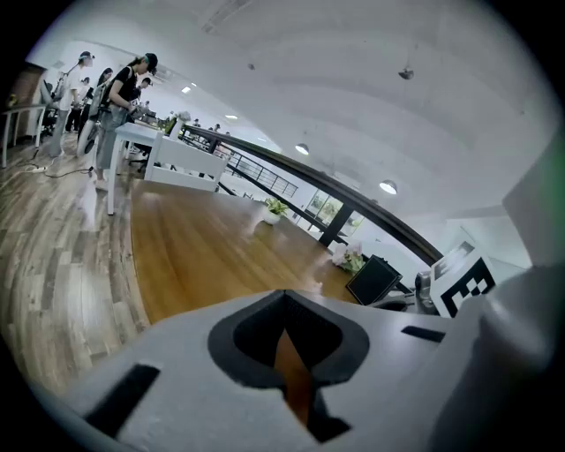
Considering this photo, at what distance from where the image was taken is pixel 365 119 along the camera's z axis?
2.62 meters

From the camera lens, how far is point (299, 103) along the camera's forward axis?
3229mm

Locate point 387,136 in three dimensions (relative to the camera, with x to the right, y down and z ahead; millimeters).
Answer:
(2843, -2393, 2624)

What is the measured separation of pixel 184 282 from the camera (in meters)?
0.13

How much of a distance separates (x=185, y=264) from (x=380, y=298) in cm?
40.3

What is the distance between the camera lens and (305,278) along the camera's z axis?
10.95 inches

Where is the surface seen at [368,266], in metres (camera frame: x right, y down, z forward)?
(0.222, 0.106, 0.301)

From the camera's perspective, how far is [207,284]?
0.486 feet

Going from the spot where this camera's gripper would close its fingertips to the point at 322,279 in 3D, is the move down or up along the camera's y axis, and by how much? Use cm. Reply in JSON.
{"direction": "down", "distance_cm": 8.3}

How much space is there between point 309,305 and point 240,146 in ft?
3.77

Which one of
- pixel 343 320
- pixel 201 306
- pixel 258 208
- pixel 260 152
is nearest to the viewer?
pixel 343 320

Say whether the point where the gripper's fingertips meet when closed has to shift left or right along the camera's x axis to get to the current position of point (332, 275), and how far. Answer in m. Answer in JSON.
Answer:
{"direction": "right", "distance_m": 0.136}

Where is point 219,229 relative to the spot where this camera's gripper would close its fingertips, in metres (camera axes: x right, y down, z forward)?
(-0.144, -0.045, 0.163)

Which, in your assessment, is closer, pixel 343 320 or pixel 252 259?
pixel 343 320

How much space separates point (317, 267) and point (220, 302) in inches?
10.83

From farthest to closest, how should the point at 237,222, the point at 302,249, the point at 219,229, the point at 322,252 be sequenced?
1. the point at 322,252
2. the point at 302,249
3. the point at 237,222
4. the point at 219,229

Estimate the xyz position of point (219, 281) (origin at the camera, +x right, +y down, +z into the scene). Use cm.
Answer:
(-8.6, 7.7, 16.4)

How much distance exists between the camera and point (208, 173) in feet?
1.94

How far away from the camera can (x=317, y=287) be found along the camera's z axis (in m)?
0.27

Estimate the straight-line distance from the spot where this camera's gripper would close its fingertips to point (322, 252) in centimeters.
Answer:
41.1

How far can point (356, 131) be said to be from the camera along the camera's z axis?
324.3cm

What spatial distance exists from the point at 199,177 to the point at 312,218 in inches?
24.04

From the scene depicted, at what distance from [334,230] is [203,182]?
0.70 metres

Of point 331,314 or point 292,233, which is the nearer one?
point 331,314

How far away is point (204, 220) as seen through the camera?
269 mm

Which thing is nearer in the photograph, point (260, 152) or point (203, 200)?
point (203, 200)

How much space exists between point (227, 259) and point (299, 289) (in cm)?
14.2
